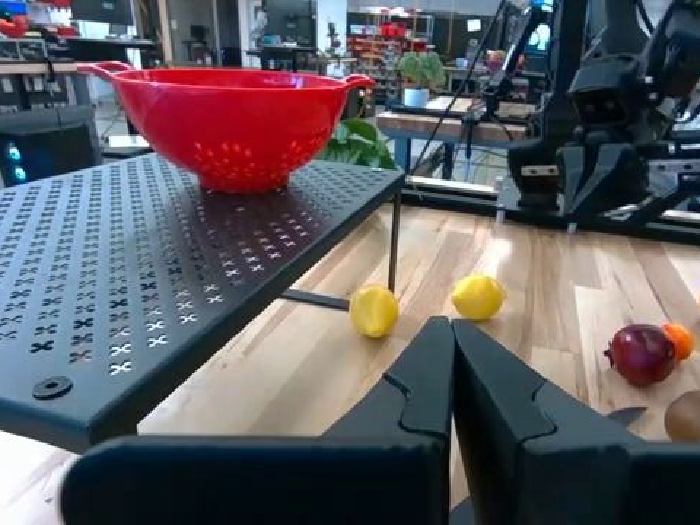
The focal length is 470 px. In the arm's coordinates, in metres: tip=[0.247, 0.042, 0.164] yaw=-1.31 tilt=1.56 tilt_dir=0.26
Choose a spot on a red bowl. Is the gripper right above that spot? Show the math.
Red bowl: pixel (236, 123)
Going straight down, the gripper lands at: (435, 476)
Offset right in the picture: about -0.111 m
Offset up in the picture: about 0.185 m
Picture right, in the arm's axes = (cos(yaw), sin(yaw)) = (cos(-1.31), sin(-1.31)) = (0.258, -0.966)
Picture up, in the arm's axes = (-sin(yaw), cos(yaw)) = (0.966, 0.258)
Move = offset right * picture right + offset up * picture up = -0.111 * (0.258, -0.966) + 0.185 * (0.966, 0.258) = (0.150, 0.155) m
Target = tip + move = (0.247, 0.042) + (0.150, 0.155) = (0.397, 0.197) m
Distance to move = sqrt(0.150^2 + 0.155^2) = 0.216 m
Lined up (within 0.02 m)? 0.216 >= 0.02, so no
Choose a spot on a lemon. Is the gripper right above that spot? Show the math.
Lemon: pixel (480, 293)
Going straight down, the gripper lands at: (435, 476)
Offset right in the picture: about 0.067 m
Offset up in the picture: about 0.317 m
Picture right, in the arm's axes = (cos(yaw), sin(yaw)) = (cos(-1.31), sin(-1.31)) = (0.258, -0.966)
Picture up, in the arm's axes = (-sin(yaw), cos(yaw)) = (0.966, 0.258)
Move = offset right * picture right + offset up * picture up = 0.067 * (0.258, -0.966) + 0.317 * (0.966, 0.258) = (0.324, 0.017) m
Target = tip + move = (0.247, 0.042) + (0.324, 0.017) = (0.571, 0.059) m
Distance to move = sqrt(0.324^2 + 0.017^2) = 0.324 m
Lined up (within 0.02 m)? 0.324 >= 0.02, so no
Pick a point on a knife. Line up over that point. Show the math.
Knife: pixel (632, 413)
Going straight down, the gripper lands at: (435, 476)
Offset right in the picture: about 0.167 m
Offset up in the picture: about 0.191 m
Picture right, in the arm's axes = (cos(yaw), sin(yaw)) = (cos(-1.31), sin(-1.31)) = (0.258, -0.966)
Picture up, in the arm's axes = (-sin(yaw), cos(yaw)) = (0.966, 0.258)
Move = offset right * picture right + offset up * picture up = 0.167 * (0.258, -0.966) + 0.191 * (0.966, 0.258) = (0.228, -0.112) m
Target = tip + move = (0.247, 0.042) + (0.228, -0.112) = (0.475, -0.070) m
Distance to move = sqrt(0.228^2 + (-0.112)^2) = 0.254 m
Lined up before moving (within 0.02 m)? 0.254 >= 0.02, so no
